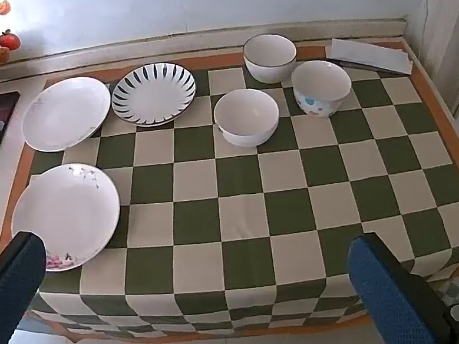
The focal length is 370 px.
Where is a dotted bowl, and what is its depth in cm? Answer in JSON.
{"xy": [320, 88], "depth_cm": 66.6}
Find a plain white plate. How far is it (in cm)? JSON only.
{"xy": [65, 112], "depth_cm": 75.0}
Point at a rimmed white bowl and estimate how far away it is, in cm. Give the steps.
Location: (268, 58)
Edges: (244, 59), (295, 59)
Size in pixels = 295 - 244 = 51 px
Real size ≈ 10.6 cm
Distance from the camera = focal length · real size / size in pixels = 370 · 10.6 / 51 = 76.9 cm
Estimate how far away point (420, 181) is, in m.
0.54
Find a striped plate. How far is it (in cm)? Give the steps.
Location: (154, 93)
Edges: (110, 100), (196, 89)
Size in pixels = √((196 - 110)² + (100 - 89)²) = 87 px
Real size ≈ 17.8 cm
Distance from the camera = focal length · real size / size in pixels = 370 · 17.8 / 87 = 75.7 cm
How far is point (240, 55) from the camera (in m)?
0.80
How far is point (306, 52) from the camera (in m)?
0.78
